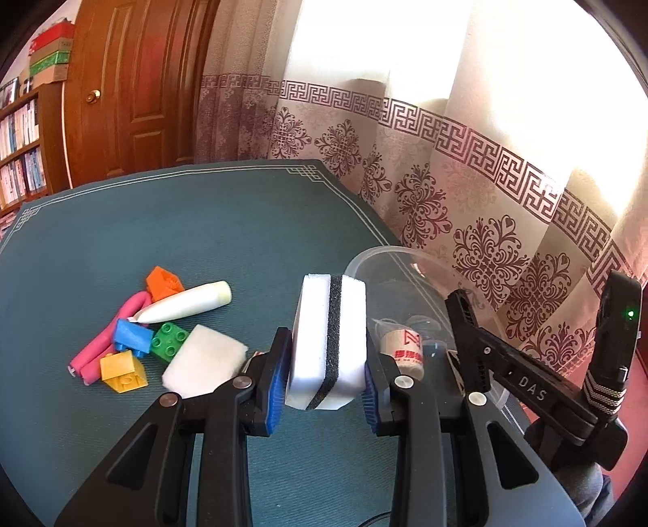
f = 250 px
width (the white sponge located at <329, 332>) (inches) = 1.1
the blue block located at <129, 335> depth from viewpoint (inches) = 5.5
